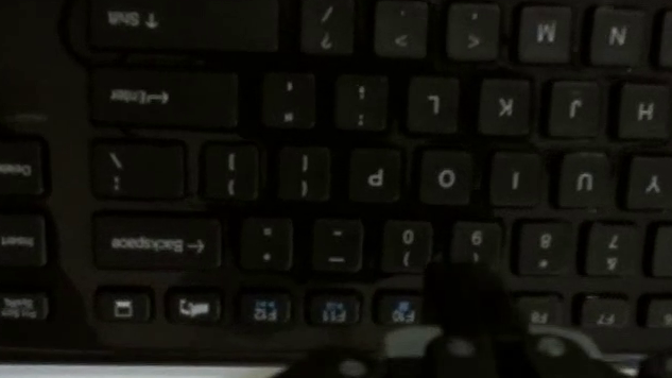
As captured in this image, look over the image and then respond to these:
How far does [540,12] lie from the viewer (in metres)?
0.204

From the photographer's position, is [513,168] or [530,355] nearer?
[530,355]

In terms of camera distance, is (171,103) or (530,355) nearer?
(530,355)

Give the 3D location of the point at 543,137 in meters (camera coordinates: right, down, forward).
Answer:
(0.055, -0.014, 0.211)

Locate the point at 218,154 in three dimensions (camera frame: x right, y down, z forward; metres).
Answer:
(-0.031, -0.009, 0.203)

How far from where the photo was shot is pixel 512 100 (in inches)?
8.15

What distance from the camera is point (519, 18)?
0.204 metres

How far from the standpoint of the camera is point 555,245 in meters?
0.214

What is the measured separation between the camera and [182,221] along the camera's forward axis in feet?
0.672

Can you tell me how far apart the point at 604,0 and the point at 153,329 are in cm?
14.8

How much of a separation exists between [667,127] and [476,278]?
87mm

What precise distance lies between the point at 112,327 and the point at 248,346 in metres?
0.038

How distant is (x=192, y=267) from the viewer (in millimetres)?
207

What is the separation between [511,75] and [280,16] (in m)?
0.062

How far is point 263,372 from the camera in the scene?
0.786 feet

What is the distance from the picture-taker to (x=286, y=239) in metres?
0.207

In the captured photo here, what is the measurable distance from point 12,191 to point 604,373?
15.0cm

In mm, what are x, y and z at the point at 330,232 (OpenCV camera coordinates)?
(-2, 12, 208)

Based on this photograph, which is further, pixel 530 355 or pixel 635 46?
pixel 635 46

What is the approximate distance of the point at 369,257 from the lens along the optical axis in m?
0.212
